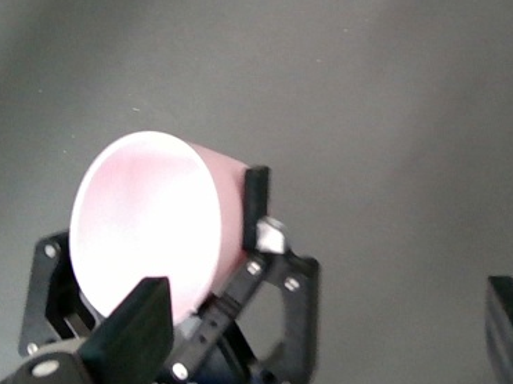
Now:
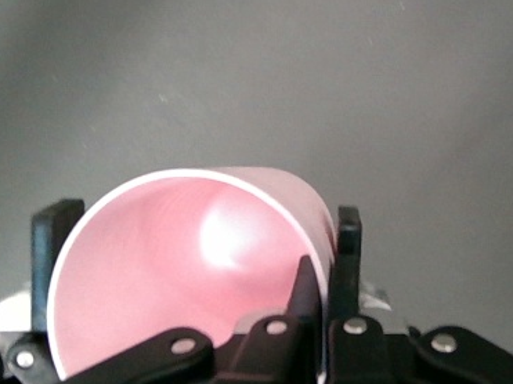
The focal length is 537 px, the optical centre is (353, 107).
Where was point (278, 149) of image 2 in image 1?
[239, 156]
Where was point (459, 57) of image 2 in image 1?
[397, 74]
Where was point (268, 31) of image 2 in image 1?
[230, 50]
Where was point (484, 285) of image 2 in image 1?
[426, 282]
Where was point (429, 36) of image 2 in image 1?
[370, 56]
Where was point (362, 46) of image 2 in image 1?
[312, 64]
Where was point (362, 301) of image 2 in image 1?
on the gripper
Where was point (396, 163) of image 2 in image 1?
[343, 169]
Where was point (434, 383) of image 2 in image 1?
on the gripper
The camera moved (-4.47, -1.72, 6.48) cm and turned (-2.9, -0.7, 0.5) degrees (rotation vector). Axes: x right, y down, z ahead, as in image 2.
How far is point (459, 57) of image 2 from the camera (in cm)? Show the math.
Same point in image 1: (397, 74)
Lens distortion: small
With the camera's turn undone = (397, 74) rotated by (2.9, 0.7, -0.5) degrees = (403, 46)
Shift in x = 403 - 459 = -56 px
Pixels from centre = 403 - 353 = 50 px
Depth = (focal length × move right - pixels from centre × move ahead) / shift = (537 × (-4.47) - 50 × 6.48) / (-56) = (-2400.39 - 324) / (-56) = -2724.39 / (-56) = 48.6 cm
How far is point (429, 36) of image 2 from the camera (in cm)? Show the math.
Same point in image 1: (370, 56)
Lens distortion: small
With the camera's turn undone = (370, 56) rotated by (2.9, 0.7, -0.5) degrees = (376, 28)
Shift in x = 376 - 429 = -53 px
Pixels from centre = 376 - 353 = 23 px
Depth = (focal length × move right - pixels from centre × move ahead) / shift = (537 × (-4.47) - 23 × 6.48) / (-53) = (-2400.39 - 149.04) / (-53) = -2549.43 / (-53) = 48.1 cm
